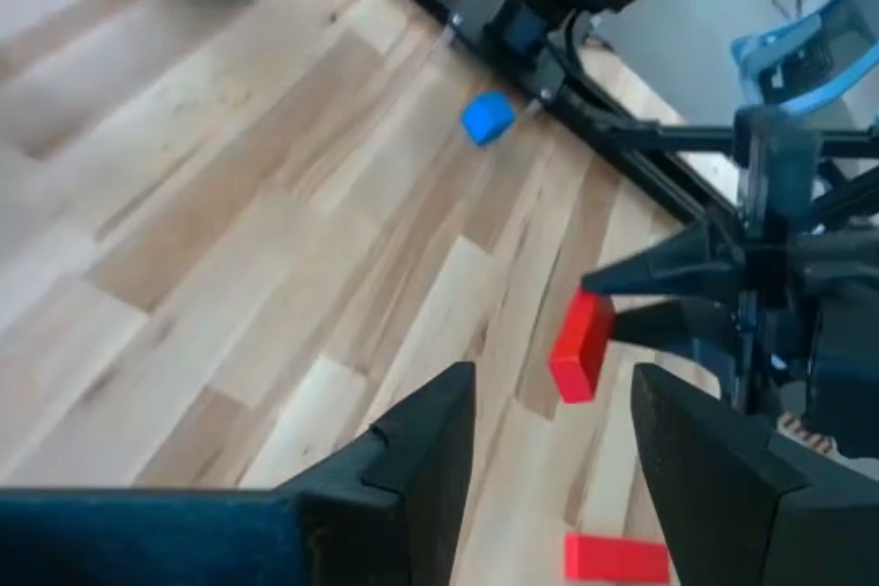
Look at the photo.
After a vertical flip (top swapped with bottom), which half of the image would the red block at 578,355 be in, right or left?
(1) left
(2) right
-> 2
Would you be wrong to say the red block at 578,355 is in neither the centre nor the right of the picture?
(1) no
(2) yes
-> 2
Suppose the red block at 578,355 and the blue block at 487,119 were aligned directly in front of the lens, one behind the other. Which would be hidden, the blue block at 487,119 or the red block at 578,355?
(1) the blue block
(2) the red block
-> 1
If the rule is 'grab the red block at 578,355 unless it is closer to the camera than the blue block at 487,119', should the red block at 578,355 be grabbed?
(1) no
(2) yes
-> 1
